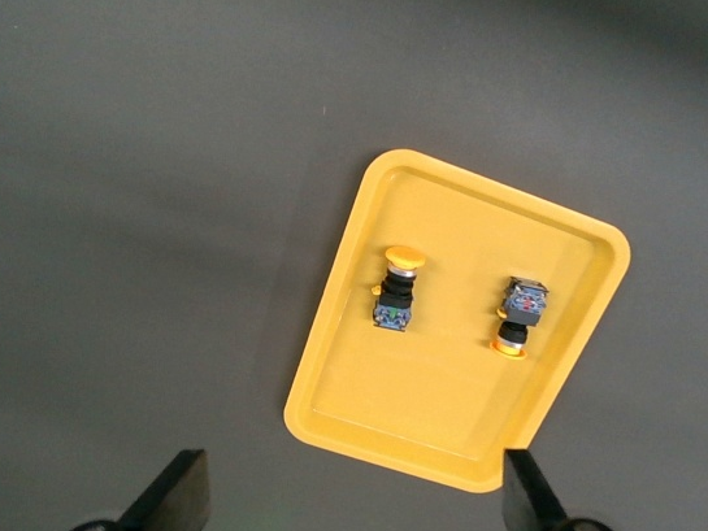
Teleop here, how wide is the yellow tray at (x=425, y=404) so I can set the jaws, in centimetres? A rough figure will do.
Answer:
27 cm.
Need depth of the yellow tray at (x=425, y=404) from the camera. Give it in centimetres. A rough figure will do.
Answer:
57 cm.
